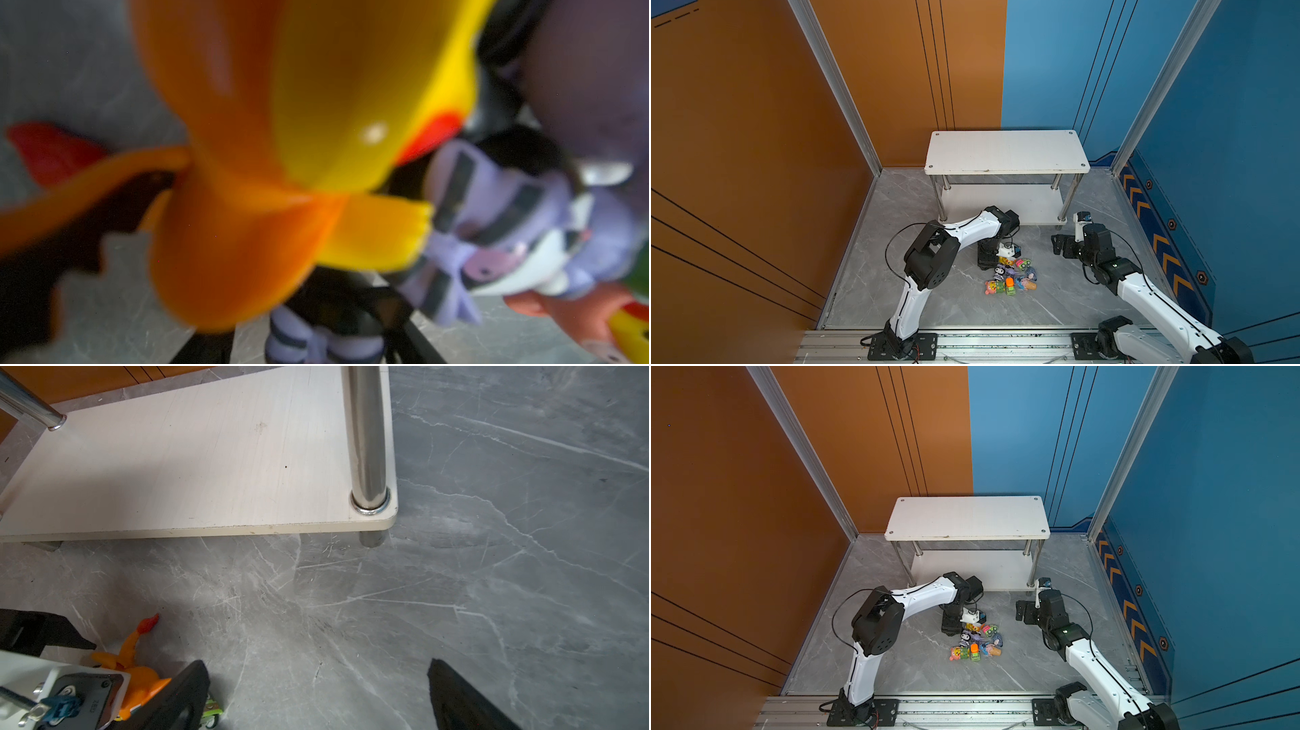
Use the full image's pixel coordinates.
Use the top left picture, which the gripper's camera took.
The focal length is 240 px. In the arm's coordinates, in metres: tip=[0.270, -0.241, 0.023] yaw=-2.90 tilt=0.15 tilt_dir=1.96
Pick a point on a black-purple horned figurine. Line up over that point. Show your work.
Black-purple horned figurine: at (322, 351)
Going straight down, the gripper lands at: (309, 290)
Offset right in the picture ≈ 0.003 m
Offset up in the picture ≈ 0.024 m (as if seen from straight overhead; perspective puts the point's pixel below the landing spot)
Picture right, in the arm's axes = (cos(yaw), sin(yaw)) = (cos(-2.90), sin(-2.90)) = (-0.971, -0.239)
Picture up, in the arm's axes = (-sin(yaw), cos(yaw)) = (0.239, -0.971)
Move = offset right × picture right + offset up × picture up = 0.003 × (-0.971, -0.239) + 0.024 × (0.239, -0.971) = (0.003, -0.024) m
Target = tip + move = (0.270, -0.241) + (0.003, -0.024) = (0.273, -0.265) m
Length of the move = √(0.003² + (-0.024)²) = 0.024 m
Lined up already (within 0.02 m)? 0.024 ≥ 0.02, so no
